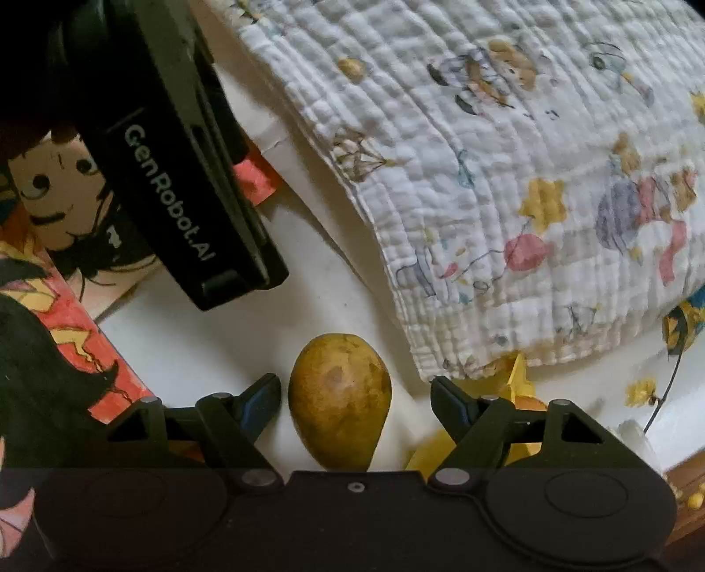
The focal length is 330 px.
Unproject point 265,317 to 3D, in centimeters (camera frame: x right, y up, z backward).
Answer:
(-5.1, -0.8, -17.9)

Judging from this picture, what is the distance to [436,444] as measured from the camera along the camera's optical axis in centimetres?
19.9

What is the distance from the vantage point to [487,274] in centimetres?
17.5

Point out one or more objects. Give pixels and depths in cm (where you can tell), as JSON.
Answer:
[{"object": "cartoon-printed mat", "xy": [57, 211]}, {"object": "brown-yellow pear", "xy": [339, 396], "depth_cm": 13.2}]

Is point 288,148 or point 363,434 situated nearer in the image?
point 363,434

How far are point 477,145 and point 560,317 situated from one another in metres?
0.113

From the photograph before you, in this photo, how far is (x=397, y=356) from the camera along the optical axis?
0.804 feet

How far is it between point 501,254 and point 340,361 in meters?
0.105

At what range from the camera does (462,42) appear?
0.125 metres

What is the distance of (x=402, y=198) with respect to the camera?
16.9cm

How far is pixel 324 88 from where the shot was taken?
0.493 ft

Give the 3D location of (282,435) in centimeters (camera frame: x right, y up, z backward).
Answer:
(-3.7, -6.5, -14.9)

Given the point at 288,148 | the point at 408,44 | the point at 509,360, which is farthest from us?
the point at 509,360

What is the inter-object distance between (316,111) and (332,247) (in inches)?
3.61

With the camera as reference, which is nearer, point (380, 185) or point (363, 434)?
point (363, 434)

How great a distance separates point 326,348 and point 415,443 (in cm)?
14.5

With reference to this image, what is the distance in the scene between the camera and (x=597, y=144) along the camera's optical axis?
0.128m

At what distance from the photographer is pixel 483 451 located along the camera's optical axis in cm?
6.4
